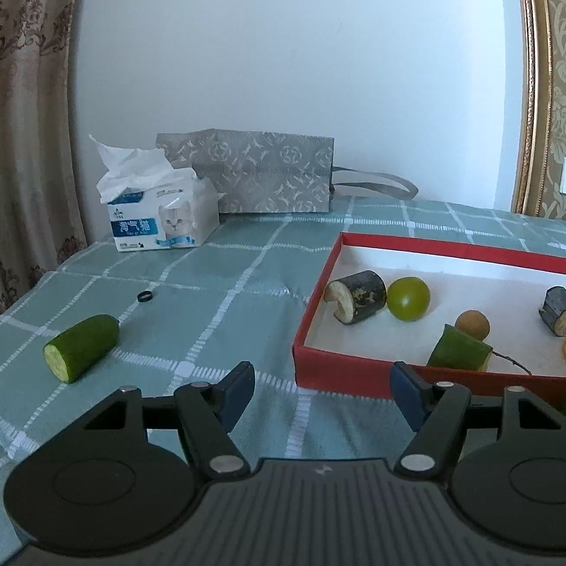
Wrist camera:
### The grey bag at (261, 174) stays put; to reach it, must the small brown fruit at (472, 325) move farther from the camera or closer to it?
Farther.

### Left or right: which way does the tissue box at (161, 218) travel to reach the small brown fruit at (472, 325) in this shot?
Right.

### Is the measured width of the green fruit at (409, 299) below 6.4 cm? Yes or no?
Yes.

### To place the tissue box at (161, 218) at the small brown fruit at (472, 325), would a person move it down or up in the picture?
Down.

### Imagine someone sliding the grey bag at (261, 174) over to the tissue box at (161, 218). Right or left, in the image?
Left.

### The tissue box at (161, 218) stays put; to reach it, must the small brown fruit at (472, 325) move farther from the camera or closer to it?
Farther.

### Relative to the tissue box at (161, 218), tell me if the green fruit at (409, 299) is right or left in the image.
Right.

